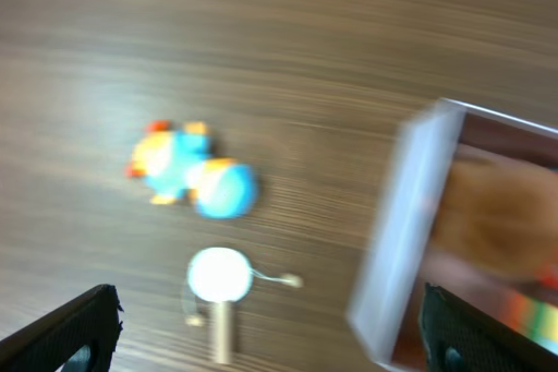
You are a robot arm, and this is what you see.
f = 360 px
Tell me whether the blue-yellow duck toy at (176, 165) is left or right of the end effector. left
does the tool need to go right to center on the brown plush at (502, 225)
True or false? True
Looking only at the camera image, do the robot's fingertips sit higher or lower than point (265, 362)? Higher
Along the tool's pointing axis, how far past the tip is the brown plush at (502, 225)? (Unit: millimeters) 141
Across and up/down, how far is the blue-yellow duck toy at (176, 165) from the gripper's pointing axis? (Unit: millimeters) 81 left; 51 down
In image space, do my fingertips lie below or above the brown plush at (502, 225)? Below
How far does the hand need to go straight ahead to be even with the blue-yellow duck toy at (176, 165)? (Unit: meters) 0.202
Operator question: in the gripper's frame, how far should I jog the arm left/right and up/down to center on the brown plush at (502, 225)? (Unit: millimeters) 166 right; 70 down
